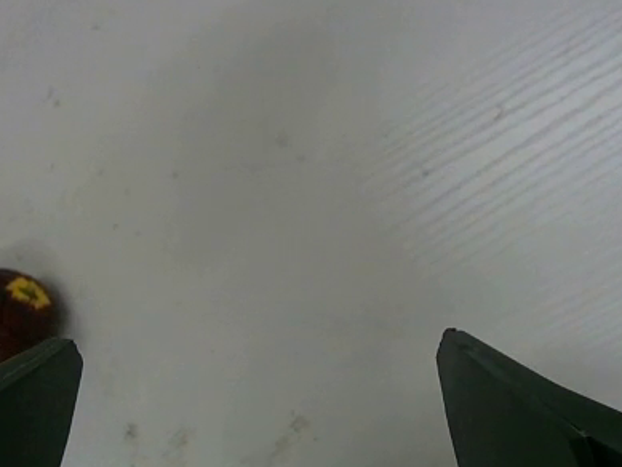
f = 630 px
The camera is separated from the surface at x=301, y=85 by 28.6 centimetres.
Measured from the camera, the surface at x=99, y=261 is 32.9 centimetres away.
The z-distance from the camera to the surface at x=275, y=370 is 28.9 centimetres.
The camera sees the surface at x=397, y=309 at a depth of 26.8 centimetres.
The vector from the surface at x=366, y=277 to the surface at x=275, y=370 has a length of 6.2 centimetres.
